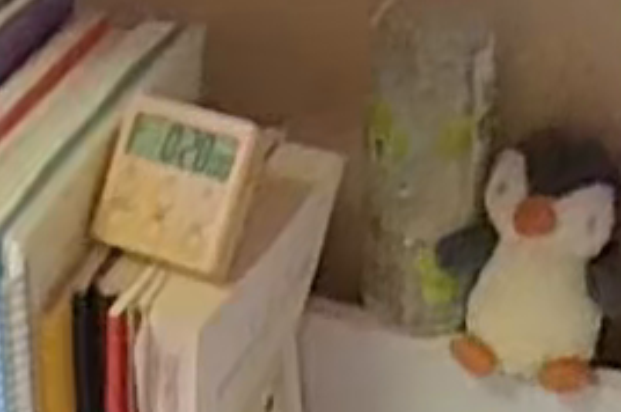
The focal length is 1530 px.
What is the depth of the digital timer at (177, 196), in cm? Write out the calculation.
Endpoints: (204, 106), (158, 263)
Real size ≈ 7.1 cm
Size in the image = √((204 - 158)² + (263 - 106)²) = 164 px
Distance from the camera = focal length · real size / size in the image = 1530 · 7.1 / 164 = 66.2 cm
